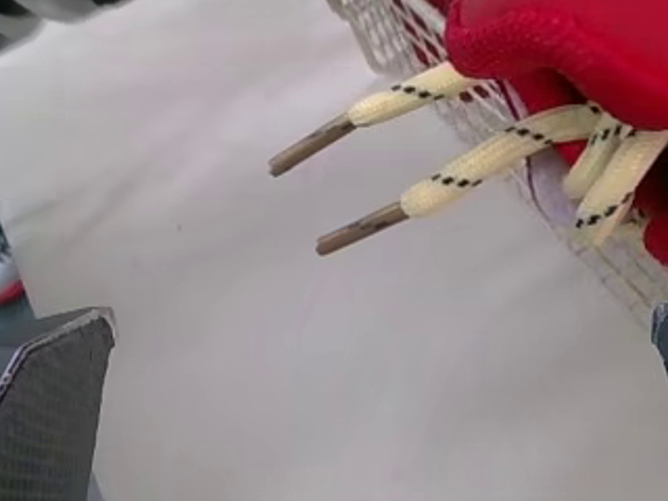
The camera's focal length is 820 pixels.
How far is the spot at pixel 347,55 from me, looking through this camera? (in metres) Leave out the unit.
0.388

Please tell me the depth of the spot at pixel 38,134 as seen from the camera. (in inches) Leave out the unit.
17.8

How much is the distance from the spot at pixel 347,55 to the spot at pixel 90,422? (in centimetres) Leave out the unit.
31.7

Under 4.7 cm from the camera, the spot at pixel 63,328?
No

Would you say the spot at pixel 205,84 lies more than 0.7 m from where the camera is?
No

